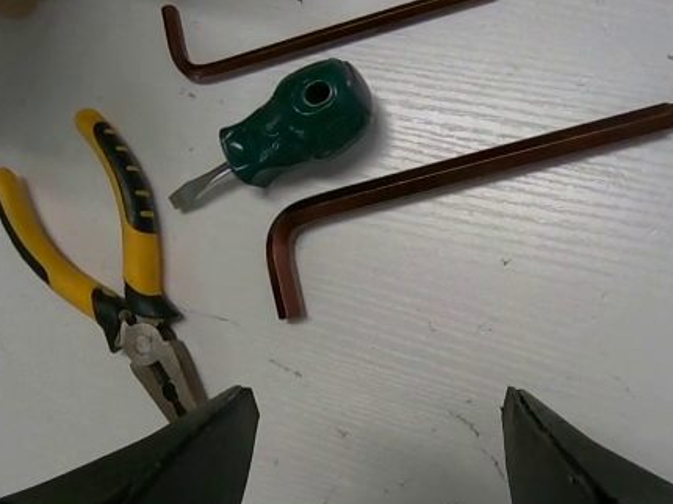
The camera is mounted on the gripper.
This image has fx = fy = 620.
Operator: Getting the green-handled screwdriver @ <318, 111> to the hex key @ <608, 132> means moving it which way on screen, right or left?
Robot: Right.
Operator: Would moving the gripper ahead by 300 mm leave its fingertips short of the green-handled screwdriver @ <318, 111>?
Robot: No.
